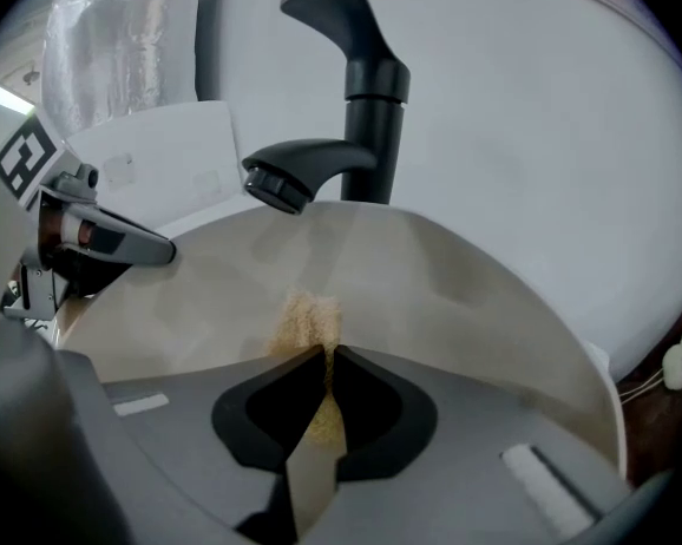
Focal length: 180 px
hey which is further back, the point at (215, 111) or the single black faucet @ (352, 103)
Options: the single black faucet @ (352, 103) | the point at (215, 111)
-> the point at (215, 111)
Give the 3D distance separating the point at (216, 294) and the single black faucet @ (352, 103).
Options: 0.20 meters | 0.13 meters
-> 0.20 meters
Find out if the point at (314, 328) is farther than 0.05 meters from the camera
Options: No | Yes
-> Yes
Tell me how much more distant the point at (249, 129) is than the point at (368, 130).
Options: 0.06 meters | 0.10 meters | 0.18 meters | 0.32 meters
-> 0.18 meters
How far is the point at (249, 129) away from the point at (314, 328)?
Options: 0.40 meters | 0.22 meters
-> 0.40 meters
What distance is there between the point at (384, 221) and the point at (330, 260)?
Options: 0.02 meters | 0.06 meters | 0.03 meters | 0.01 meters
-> 0.06 meters
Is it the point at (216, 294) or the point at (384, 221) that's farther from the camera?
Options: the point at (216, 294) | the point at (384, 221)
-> the point at (216, 294)
